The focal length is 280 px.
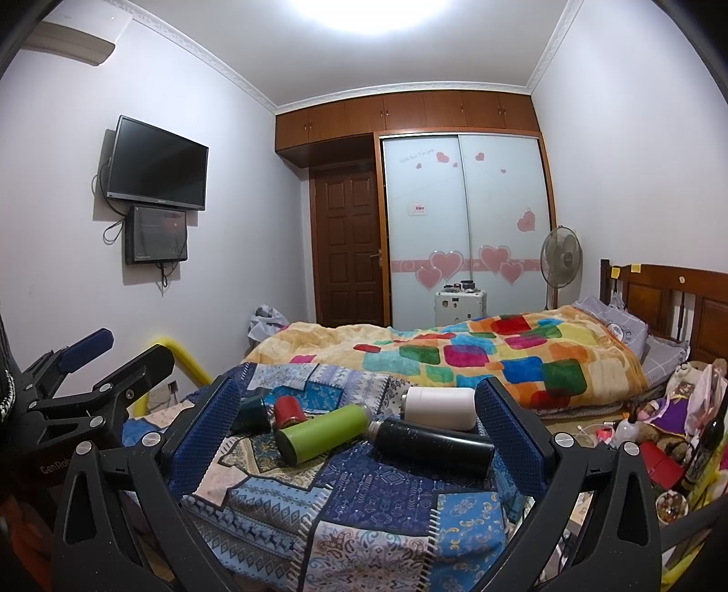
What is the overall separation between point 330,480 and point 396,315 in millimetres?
2090

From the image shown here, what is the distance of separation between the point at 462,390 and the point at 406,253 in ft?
6.400

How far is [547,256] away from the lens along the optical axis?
5.002 feet

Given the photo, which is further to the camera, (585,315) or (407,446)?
(585,315)

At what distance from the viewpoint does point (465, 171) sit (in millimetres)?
2070

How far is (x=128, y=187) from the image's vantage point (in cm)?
92.1

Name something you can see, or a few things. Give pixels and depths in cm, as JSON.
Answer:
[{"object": "red cup", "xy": [287, 410], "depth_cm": 49.7}, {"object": "colourful blanket", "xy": [478, 350], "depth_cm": 95.4}, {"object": "dark green cup", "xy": [253, 415], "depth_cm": 48.9}, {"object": "standing fan", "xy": [562, 259], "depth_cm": 151.1}, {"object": "black cup", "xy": [432, 444], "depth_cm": 37.4}, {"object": "blue patchwork cloth", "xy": [387, 496], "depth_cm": 32.0}]

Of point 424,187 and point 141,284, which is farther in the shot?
point 424,187

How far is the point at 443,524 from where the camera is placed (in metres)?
0.253

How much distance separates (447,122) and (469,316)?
5.528 feet

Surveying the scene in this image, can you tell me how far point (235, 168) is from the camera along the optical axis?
1.864 m

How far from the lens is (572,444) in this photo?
0.189ft

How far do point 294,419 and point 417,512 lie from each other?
0.883 feet

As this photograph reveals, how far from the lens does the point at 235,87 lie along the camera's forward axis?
1672mm

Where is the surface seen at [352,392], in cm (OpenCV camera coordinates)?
(-0.9, 25.2, 76.3)

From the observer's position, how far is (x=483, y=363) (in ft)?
2.866

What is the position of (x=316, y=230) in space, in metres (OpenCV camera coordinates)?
(-0.438, -0.825, 3.119)

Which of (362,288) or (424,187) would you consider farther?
(362,288)
